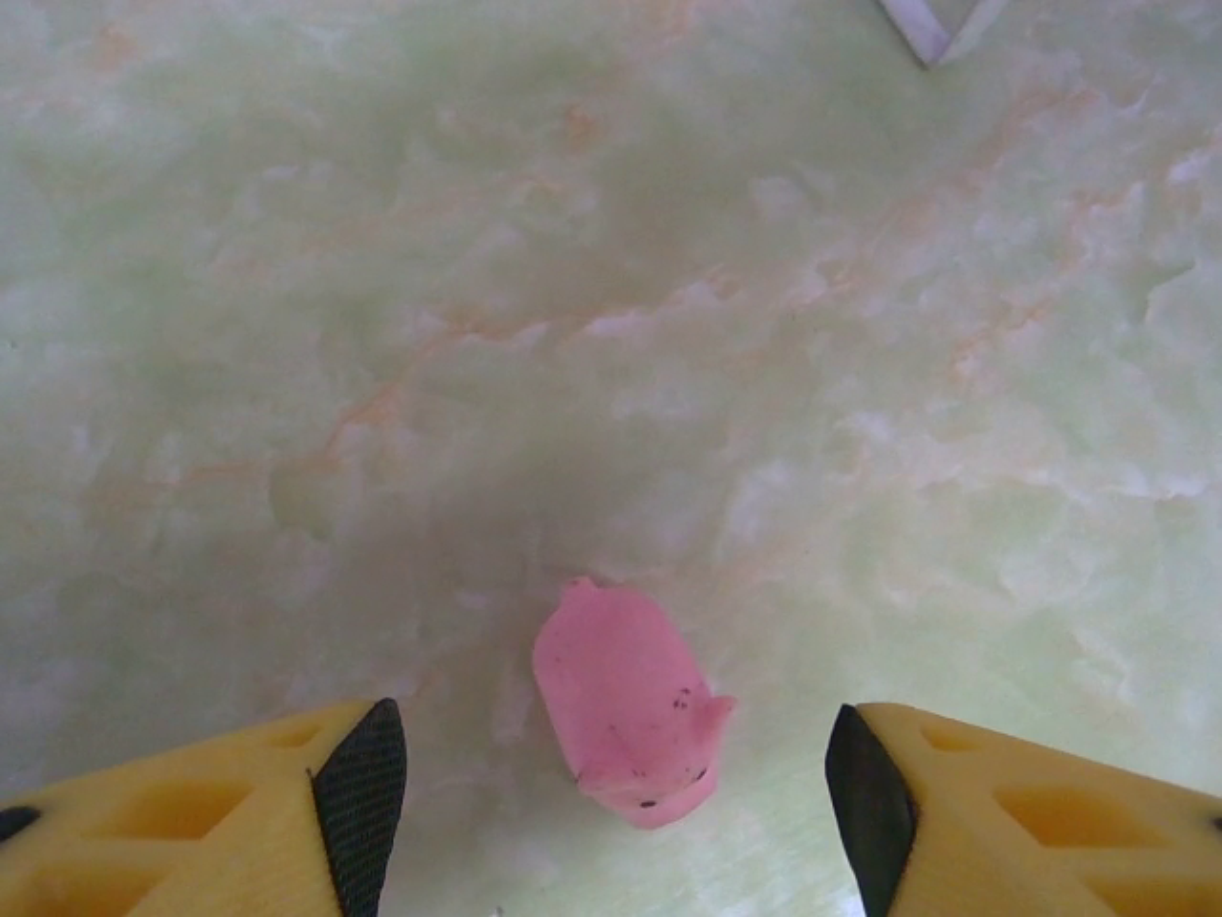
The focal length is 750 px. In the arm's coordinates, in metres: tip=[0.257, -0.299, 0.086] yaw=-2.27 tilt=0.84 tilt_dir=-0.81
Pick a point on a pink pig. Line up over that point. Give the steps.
Pink pig: at (629, 705)
Going straight down, the gripper lands at: (591, 696)
Gap right in the picture ≈ 0.008 m
Gap up in the picture ≈ -0.001 m
Picture right, in the arm's axes = (cos(yaw), sin(yaw)) = (cos(-2.27), sin(-2.27)) = (-0.644, -0.765)
Picture up, in the arm's axes = (-sin(yaw), cos(yaw)) = (0.765, -0.644)
Move = gap right · picture right + gap up · picture up = 0.008 · (-0.644, -0.765) + (-0.001) · (0.765, -0.644) = (-0.006, -0.005) m
Goal = tip + move = (0.257, -0.299) + (-0.006, -0.005) = (0.251, -0.304) m
Distance to move = √((-0.006)² + (-0.005)²) = 0.008 m
Lined up before the move (within 0.02 m)? 0.008 < 0.02, so yes
